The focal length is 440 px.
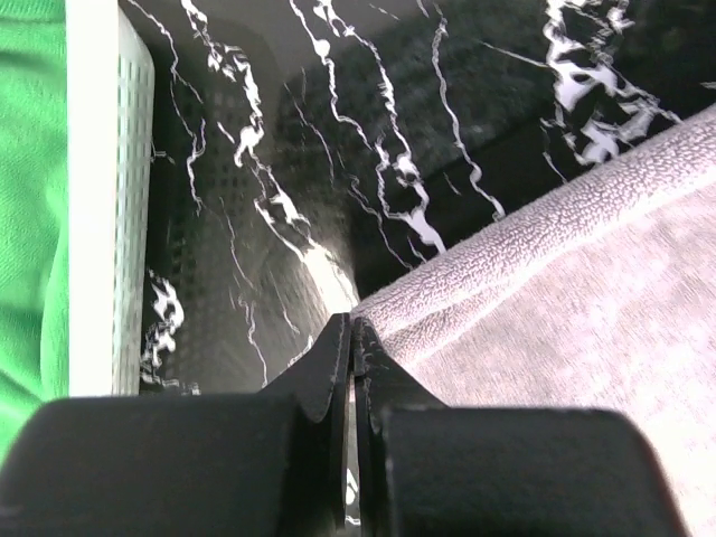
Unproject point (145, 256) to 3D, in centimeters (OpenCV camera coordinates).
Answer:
(-11.9, -0.9, 24.2)

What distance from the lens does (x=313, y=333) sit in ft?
0.824

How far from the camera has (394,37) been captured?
0.207 m

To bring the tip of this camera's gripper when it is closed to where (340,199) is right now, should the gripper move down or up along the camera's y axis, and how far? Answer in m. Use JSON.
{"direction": "up", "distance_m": 0.058}

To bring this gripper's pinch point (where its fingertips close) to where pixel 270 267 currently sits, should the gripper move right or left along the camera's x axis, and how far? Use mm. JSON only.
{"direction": "left", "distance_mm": 47}

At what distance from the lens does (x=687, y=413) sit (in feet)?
0.811

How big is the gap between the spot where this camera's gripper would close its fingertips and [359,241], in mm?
93

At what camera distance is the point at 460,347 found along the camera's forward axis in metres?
0.241

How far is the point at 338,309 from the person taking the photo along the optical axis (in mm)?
246

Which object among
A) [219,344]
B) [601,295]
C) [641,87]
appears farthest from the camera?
[219,344]

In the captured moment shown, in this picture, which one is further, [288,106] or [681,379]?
[681,379]

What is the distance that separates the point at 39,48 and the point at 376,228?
0.524ft

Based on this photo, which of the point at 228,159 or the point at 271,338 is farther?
the point at 271,338

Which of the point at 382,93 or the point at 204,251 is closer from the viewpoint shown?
the point at 382,93

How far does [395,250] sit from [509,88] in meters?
0.097

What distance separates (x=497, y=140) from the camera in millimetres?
218

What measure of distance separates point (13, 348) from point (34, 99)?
0.107 metres

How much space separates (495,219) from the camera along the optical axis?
0.229 metres

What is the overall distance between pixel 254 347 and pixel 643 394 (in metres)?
0.226

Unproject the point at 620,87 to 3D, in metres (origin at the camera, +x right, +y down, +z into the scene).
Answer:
(0.126, -0.090, 0.209)

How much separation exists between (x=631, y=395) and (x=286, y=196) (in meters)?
0.225

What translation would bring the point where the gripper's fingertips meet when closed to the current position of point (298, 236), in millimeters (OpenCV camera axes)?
(-31, -39, 86)

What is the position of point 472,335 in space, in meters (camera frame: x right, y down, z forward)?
(0.062, 0.034, 0.240)

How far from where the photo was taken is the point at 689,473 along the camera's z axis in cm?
25.5

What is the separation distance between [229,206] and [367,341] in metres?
0.147

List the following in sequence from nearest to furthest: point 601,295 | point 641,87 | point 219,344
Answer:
1. point 641,87
2. point 601,295
3. point 219,344

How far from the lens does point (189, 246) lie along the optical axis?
239 mm
